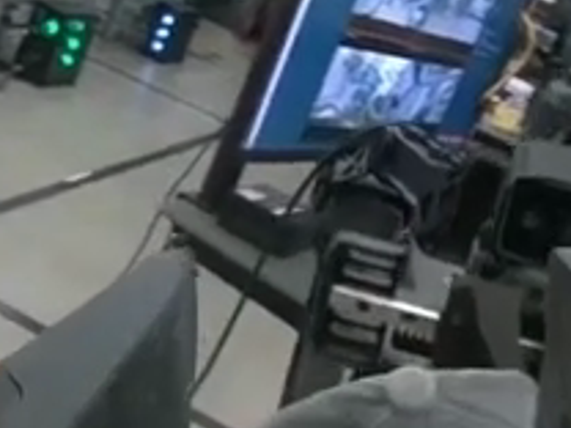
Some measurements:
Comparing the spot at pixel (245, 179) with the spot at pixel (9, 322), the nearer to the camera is the spot at pixel (245, 179).
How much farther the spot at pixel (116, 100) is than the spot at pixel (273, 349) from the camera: two hundred thirty-nine centimetres.
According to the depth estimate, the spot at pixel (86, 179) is four hundred thirty-three centimetres from the camera.
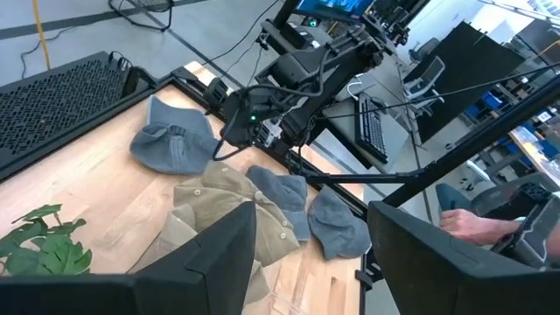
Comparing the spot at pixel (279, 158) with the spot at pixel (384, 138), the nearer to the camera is the spot at pixel (279, 158).
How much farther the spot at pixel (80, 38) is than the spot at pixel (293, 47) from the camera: eighty-two centimetres.
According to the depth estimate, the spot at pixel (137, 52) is two hundred twenty-four centimetres from the camera.
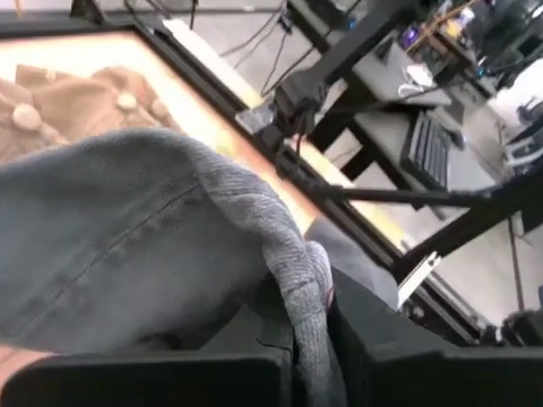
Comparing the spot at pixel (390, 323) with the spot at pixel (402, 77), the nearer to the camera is the spot at pixel (390, 323).
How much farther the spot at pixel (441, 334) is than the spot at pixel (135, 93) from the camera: forty-one centimetres.
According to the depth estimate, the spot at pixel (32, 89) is thirty centimetres from the camera.
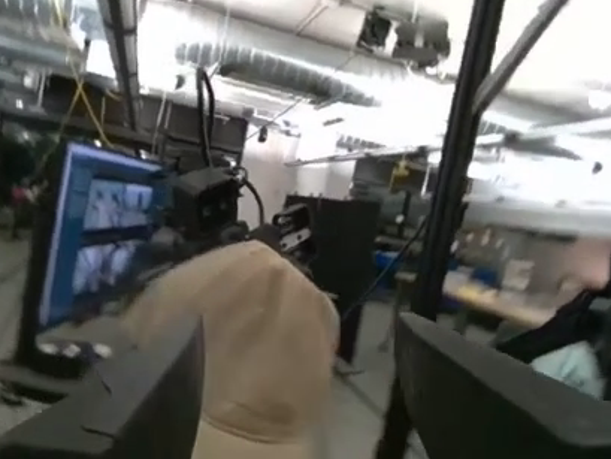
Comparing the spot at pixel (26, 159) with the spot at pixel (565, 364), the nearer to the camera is the spot at pixel (565, 364).
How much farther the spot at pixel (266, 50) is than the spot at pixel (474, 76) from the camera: three hundred eighty-two centimetres.
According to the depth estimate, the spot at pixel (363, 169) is five hundred seventy-four centimetres from the camera.
